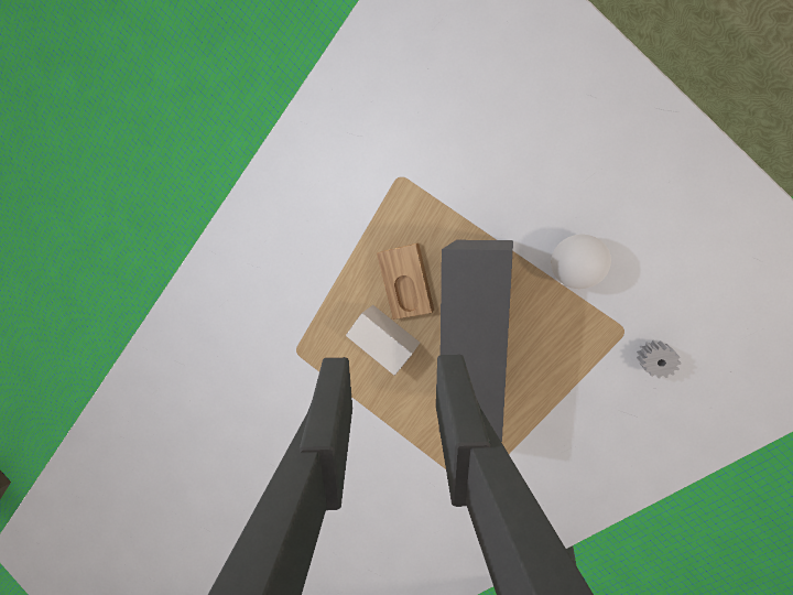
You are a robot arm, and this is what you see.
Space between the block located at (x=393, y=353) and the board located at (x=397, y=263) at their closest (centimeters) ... 0.8
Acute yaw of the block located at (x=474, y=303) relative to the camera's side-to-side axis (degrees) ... 89
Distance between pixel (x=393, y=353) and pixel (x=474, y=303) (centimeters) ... 14.2
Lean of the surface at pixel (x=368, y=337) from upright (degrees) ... 90
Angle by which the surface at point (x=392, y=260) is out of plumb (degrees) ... 90
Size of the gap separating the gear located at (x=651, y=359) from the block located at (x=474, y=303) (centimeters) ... 13.9
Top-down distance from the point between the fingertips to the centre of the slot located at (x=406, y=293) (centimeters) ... 10.5
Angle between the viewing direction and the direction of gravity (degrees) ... 21
